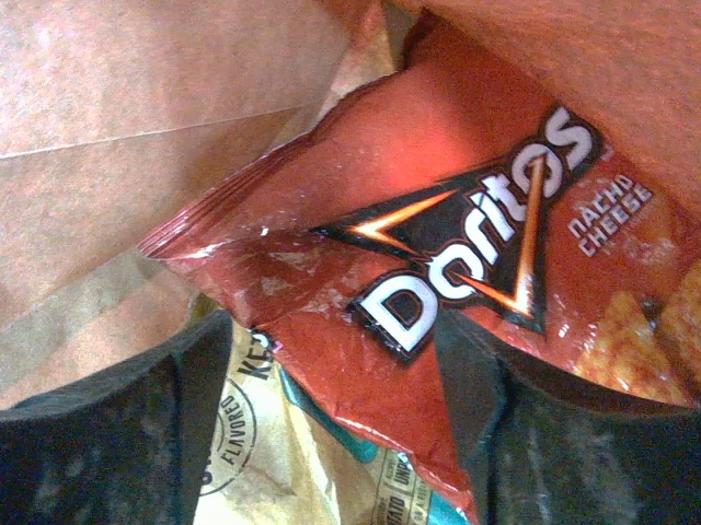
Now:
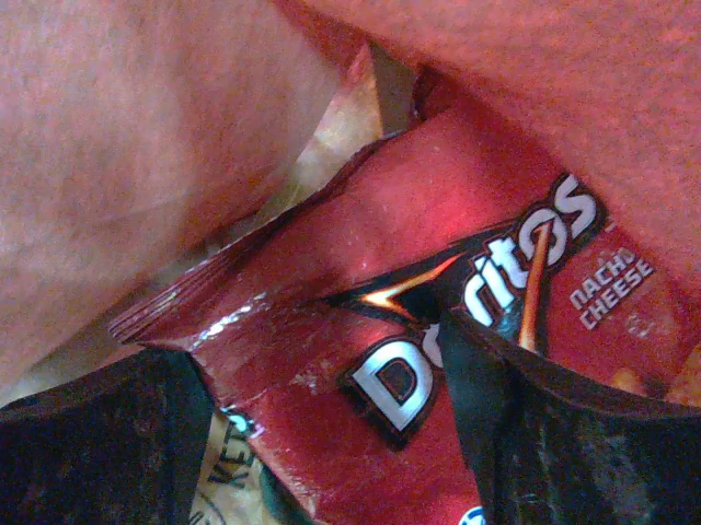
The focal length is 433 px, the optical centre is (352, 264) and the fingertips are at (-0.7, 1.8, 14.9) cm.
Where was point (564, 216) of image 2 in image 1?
[558, 149]
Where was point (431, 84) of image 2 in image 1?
[426, 30]
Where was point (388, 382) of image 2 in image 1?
[394, 309]
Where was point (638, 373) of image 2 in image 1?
[635, 295]
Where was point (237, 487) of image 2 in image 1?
[262, 378]
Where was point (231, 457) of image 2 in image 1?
[256, 355]
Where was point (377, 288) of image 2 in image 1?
[372, 221]
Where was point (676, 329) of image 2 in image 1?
[674, 250]
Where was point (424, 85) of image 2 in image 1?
[419, 31]
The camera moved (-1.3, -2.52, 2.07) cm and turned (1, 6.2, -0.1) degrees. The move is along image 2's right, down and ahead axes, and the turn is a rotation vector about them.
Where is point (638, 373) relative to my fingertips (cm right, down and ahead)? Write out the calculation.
Same point in image 1: (635, 295)
Lens distortion: small
With the camera's turn undone = (635, 295) rotated by (-1, -6.2, 0.1) degrees = (573, 301)
Disparity in y = 301 - 373 = -72 px
Pixels from centre = 301 - 264 = 37 px
Depth = (focal length * move down - pixels from centre * move ahead) / disparity = (433 * (-2.52) - 37 * 2.07) / (-72) = (-1091.16 - 76.59) / (-72) = -1167.75 / (-72) = 16.2 cm
Right of the camera = (x - centre x) * depth / focal length = (638 - 352) * 16.2 / 433 = 10.7 cm
Down from the camera = (y - centre y) * depth / focal length = (373 - 264) * 16.2 / 433 = 4.1 cm
From the fingertips = (right, down, depth) - fingertips = (10.7, 4.1, 16.2) - (-0.7, 1.8, 14.9) = (11.4, 2.3, 1.3) cm
Between the fingers? no
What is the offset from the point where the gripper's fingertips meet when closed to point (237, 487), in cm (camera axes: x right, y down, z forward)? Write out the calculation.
Same point in image 1: (262, 378)
Lens distortion: small
With the camera's turn undone = (262, 378) rotated by (-1, -6.2, 0.1) degrees = (211, 389)
Disparity in y = 389 - 487 = -98 px
Pixels from centre = 389 - 264 = 125 px
Depth = (focal length * move down - pixels from centre * move ahead) / disparity = (433 * (-2.52) - 125 * 2.07) / (-98) = (-1091.16 - 258.75) / (-98) = -1349.91 / (-98) = 13.8 cm
Right of the camera = (x - centre x) * depth / focal length = (237 - 352) * 13.8 / 433 = -3.7 cm
Down from the camera = (y - centre y) * depth / focal length = (487 - 264) * 13.8 / 433 = 7.1 cm
From the fingertips = (right, down, depth) - fingertips = (-3.7, 7.1, 13.8) - (-0.7, 1.8, 14.9) = (-3.0, 5.3, -1.1) cm
Between the fingers? no
